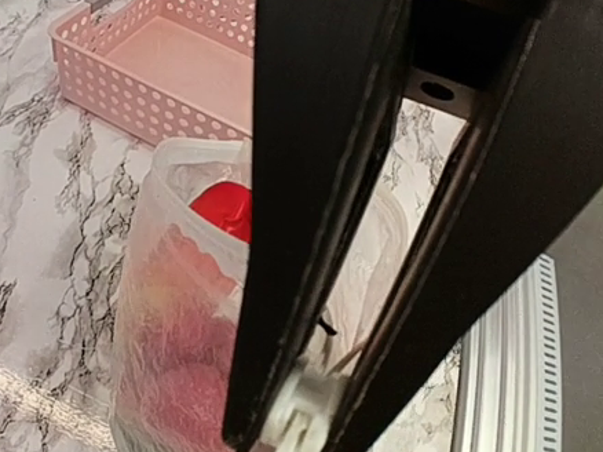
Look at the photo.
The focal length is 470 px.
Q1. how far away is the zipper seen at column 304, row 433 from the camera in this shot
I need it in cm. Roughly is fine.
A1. 6

